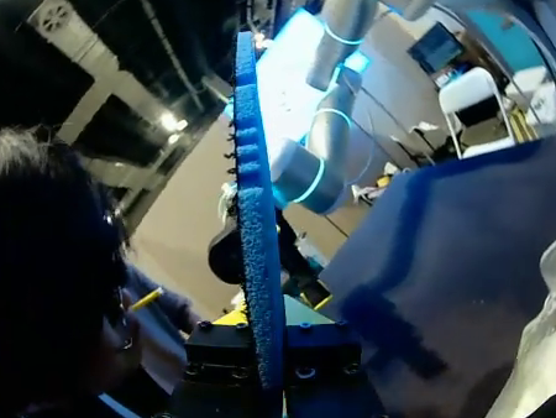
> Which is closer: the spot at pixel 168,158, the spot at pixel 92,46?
spot at pixel 92,46
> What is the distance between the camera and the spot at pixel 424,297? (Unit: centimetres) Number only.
43
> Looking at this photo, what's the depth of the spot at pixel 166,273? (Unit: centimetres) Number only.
250
